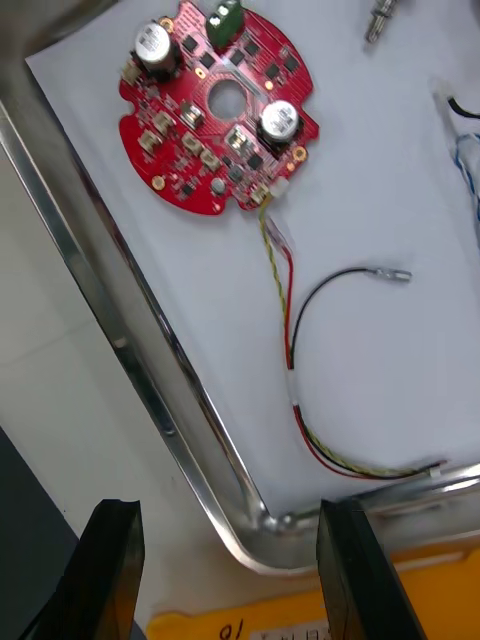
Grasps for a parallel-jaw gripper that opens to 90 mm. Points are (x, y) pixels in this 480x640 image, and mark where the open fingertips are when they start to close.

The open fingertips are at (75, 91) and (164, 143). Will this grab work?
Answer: No

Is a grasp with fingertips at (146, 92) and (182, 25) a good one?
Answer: Yes

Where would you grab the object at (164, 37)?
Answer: [[132, 20], [175, 97]]

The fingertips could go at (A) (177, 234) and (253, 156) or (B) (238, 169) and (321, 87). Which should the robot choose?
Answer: B

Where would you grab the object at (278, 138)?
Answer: [[232, 120], [320, 135]]

